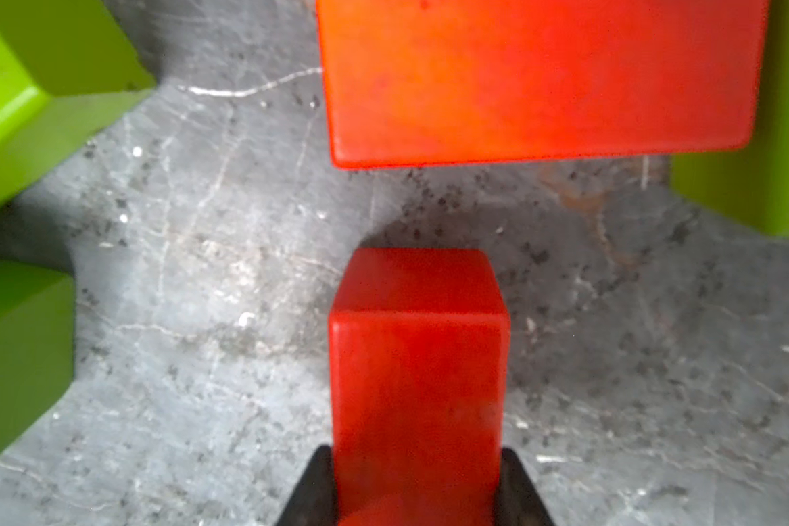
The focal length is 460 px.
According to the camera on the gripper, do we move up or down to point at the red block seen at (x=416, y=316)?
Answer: up
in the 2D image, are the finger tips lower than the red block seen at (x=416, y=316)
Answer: yes
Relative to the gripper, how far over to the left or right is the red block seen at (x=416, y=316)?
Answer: 0.2 cm to the left
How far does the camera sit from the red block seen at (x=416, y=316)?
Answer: 7.2 cm
